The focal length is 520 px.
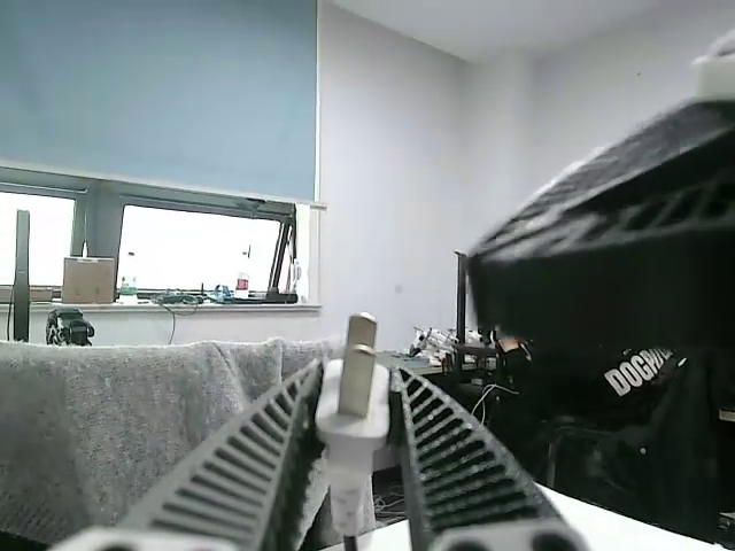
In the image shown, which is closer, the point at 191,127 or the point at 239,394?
the point at 239,394

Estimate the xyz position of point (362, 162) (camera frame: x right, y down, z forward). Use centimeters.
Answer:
(2.8, -54.0, 262.8)

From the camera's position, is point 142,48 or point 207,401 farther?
point 142,48

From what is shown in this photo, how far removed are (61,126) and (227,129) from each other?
1.967 ft

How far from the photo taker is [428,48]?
9.508ft

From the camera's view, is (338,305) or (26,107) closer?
(26,107)

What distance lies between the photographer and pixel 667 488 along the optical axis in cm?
116.2

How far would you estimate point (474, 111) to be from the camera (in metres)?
3.060

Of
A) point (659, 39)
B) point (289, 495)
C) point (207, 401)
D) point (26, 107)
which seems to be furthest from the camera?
point (659, 39)

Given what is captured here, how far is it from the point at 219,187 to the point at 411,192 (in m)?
1.100

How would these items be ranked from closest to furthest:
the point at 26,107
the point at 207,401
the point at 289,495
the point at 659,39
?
the point at 289,495 < the point at 207,401 < the point at 26,107 < the point at 659,39

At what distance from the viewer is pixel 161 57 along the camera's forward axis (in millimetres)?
2004

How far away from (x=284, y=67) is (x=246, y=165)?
488mm

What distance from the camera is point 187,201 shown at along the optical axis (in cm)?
222.9

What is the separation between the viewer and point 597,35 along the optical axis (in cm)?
270.7

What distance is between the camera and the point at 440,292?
9.637ft

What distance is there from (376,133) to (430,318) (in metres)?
1.040

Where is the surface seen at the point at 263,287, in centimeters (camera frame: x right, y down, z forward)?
(-44.1, 8.5, 246.4)

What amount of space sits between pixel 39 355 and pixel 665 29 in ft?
9.533

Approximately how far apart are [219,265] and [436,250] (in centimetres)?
121.3

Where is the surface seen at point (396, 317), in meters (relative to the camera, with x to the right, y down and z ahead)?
(0.213, 0.255, 2.768)

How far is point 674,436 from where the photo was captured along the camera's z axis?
3.804 ft

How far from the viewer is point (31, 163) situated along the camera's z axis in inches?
69.31
